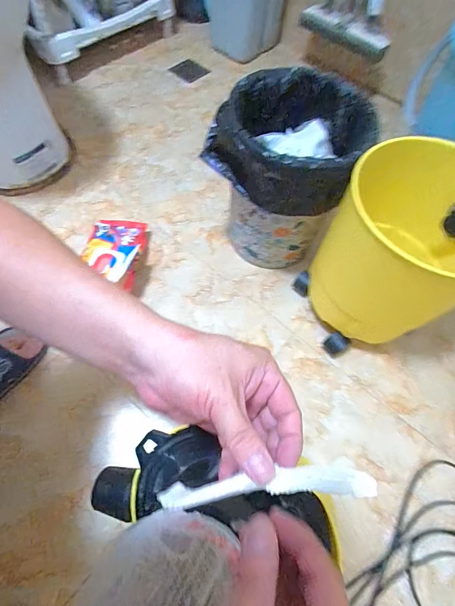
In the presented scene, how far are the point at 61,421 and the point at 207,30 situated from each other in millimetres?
1331

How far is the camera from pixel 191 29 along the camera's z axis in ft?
3.622

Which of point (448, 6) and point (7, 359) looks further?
point (448, 6)

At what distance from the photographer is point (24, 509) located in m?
0.491

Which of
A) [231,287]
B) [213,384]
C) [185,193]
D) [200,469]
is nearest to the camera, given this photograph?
[213,384]

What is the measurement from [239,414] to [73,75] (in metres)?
1.145

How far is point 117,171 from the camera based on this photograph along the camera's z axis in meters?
0.814

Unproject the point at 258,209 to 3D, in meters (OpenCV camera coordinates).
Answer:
(0.052, -0.160, 0.555)

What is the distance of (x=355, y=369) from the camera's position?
61.2cm

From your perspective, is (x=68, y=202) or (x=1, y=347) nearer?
(x=1, y=347)

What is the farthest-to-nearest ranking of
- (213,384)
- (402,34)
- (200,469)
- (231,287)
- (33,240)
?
(402,34)
(231,287)
(200,469)
(33,240)
(213,384)

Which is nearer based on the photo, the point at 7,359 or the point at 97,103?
the point at 7,359

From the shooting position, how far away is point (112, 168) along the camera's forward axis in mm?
814

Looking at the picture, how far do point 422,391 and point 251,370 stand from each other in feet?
1.724

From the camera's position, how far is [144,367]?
21.8 cm

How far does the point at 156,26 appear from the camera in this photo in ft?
3.403

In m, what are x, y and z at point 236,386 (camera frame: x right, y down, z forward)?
(0.006, 0.053, 0.206)

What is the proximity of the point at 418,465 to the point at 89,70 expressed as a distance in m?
1.288

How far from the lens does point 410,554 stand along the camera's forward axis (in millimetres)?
483

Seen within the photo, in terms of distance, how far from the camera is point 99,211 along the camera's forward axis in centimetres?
75.0

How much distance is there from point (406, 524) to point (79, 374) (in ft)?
1.923

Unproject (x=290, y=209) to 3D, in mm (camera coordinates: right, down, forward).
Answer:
(102, -150, 521)

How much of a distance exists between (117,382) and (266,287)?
34.5 centimetres
